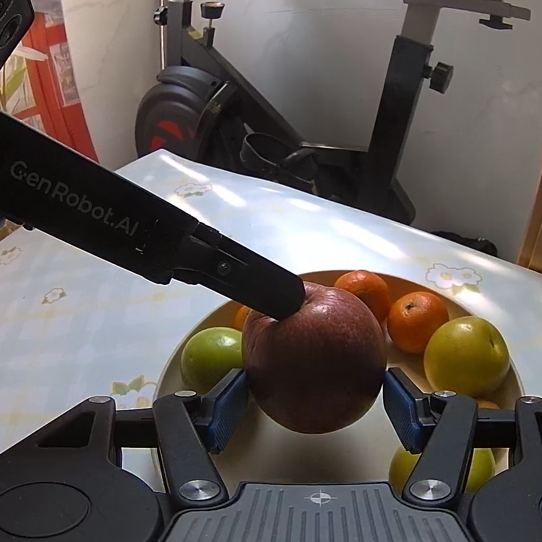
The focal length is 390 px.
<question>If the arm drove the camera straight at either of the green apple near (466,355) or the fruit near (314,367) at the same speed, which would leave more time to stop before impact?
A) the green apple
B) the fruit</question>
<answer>A</answer>
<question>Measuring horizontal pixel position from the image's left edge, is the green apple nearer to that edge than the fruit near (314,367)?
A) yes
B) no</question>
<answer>B</answer>
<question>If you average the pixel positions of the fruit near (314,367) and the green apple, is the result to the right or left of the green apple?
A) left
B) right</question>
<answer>A</answer>
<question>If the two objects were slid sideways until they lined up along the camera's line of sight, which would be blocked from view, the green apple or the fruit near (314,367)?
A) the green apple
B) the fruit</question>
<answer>A</answer>
